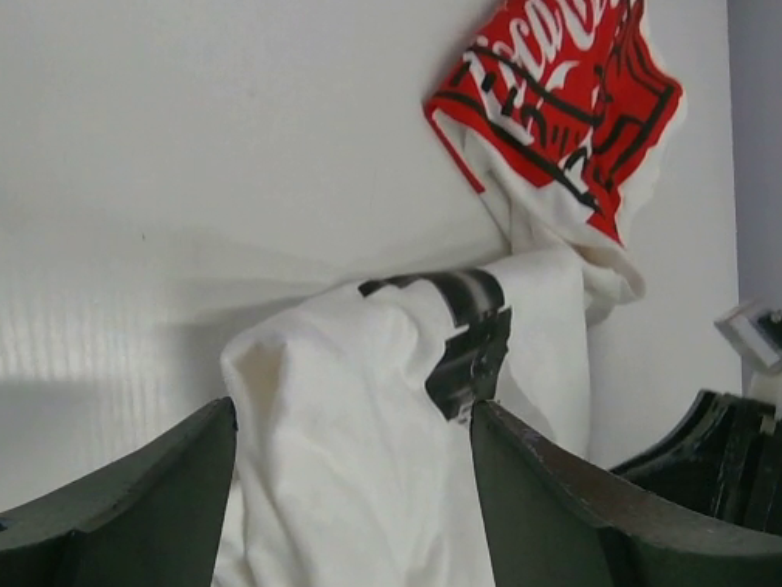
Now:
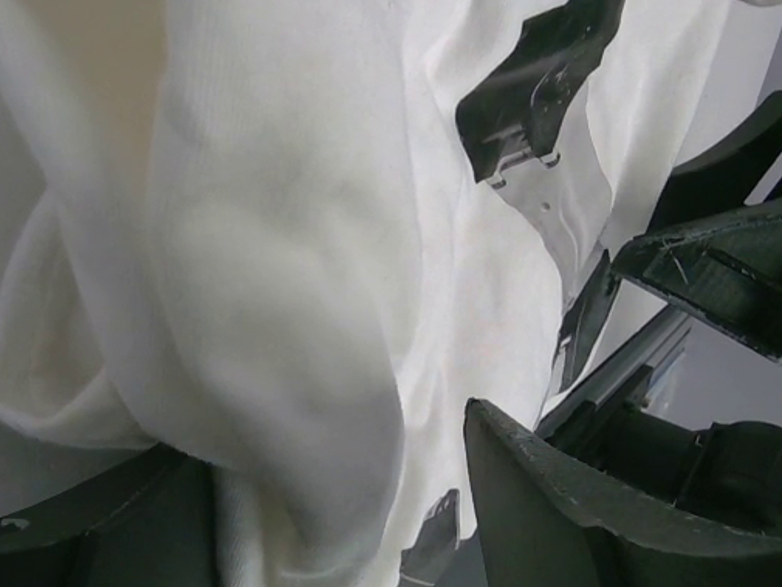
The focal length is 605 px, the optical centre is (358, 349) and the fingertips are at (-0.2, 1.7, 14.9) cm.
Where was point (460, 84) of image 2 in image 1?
[420, 373]
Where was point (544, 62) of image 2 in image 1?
[468, 355]
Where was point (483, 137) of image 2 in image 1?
[447, 395]
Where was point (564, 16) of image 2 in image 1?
[470, 334]
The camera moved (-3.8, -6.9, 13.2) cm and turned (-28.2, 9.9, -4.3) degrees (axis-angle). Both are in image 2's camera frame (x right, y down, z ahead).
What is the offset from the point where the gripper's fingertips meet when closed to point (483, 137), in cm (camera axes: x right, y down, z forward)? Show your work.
In image 1: (447, 395)
Lens distortion: small
With the camera's turn undone = (447, 395) rotated by (28.2, -9.9, 4.3) degrees = (351, 85)
Shift in x = 351 - 483 = -132 px
Pixels from centre = 351 - 358 = -7 px
Depth = (focal length * move right - pixels from centre * move ahead) / shift = (605 * (-3.8) - (-7) * 13.2) / (-132) = (-2299 - (-92.4)) / (-132) = -2206.6 / (-132) = 16.7 cm
Right of the camera = (x - centre x) * depth / focal length = (483 - 358) * 16.7 / 605 = 3.5 cm
Down from the camera = (y - centre y) * depth / focal length = (137 - 349) * 16.7 / 605 = -5.9 cm
Offset = (right, down, depth) - fingertips = (3.5, -5.9, 16.7) - (-0.2, 1.7, 14.9) = (3.7, -7.6, 1.8) cm
Is that point where the fingertips would close? no
